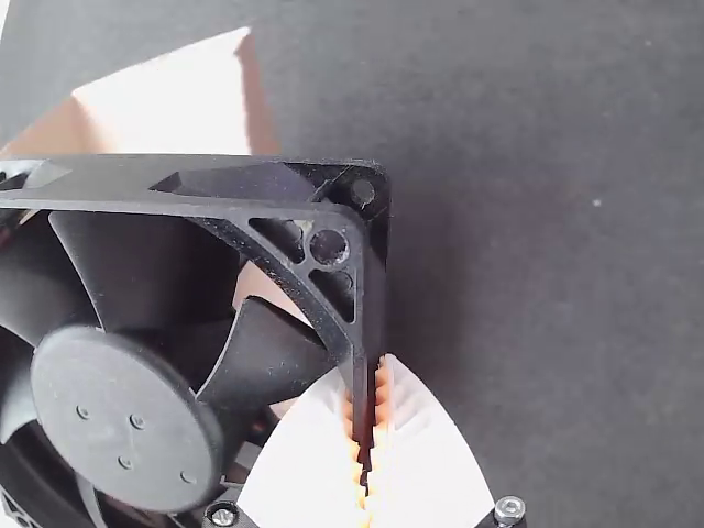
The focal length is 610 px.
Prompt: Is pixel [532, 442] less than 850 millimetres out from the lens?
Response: Yep

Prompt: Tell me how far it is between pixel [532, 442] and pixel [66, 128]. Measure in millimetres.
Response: 379 millimetres

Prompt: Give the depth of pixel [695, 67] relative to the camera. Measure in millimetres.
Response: 331 millimetres

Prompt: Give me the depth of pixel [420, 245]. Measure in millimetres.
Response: 409 millimetres

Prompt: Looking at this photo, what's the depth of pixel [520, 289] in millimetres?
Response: 380 millimetres

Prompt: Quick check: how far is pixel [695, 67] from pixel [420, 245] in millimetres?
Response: 241 millimetres

